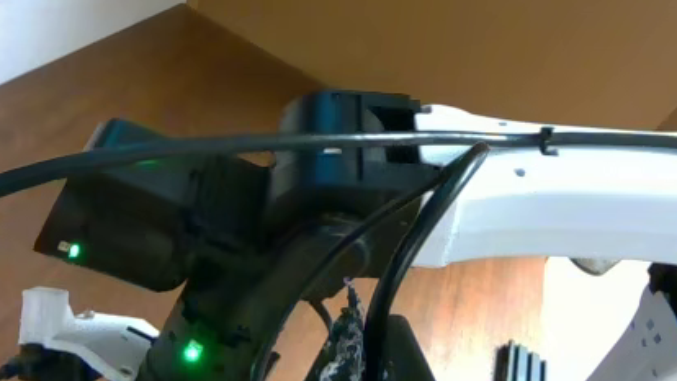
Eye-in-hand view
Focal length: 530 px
Question: Distance of the surface at <576, 0> from the lens?
Answer: 75.9 centimeters

Question: Determine whether the surface at <475, 17> or the surface at <481, 375> is closer to the camera.
Answer: The surface at <481, 375>

Question: What's the straight distance from the surface at <327, 121> over to the surface at <61, 90>?
Answer: 64.2 centimeters

Question: Give me the range from the camera to the surface at <15, 278>.
Answer: 54.9 centimeters

Question: how far is it the surface at <172, 33> to the surface at <15, 278>
Answer: 53.3 centimeters

Question: How far from the camera would you say the surface at <172, 33> is?
Answer: 94.0 centimeters

Question: For this image, determine the depth of the surface at <327, 121>.
Answer: 23.3 centimeters

Question: Tell me how far into the scene the surface at <61, 90> sits, measured from the camera.
Answer: 74.5 centimeters

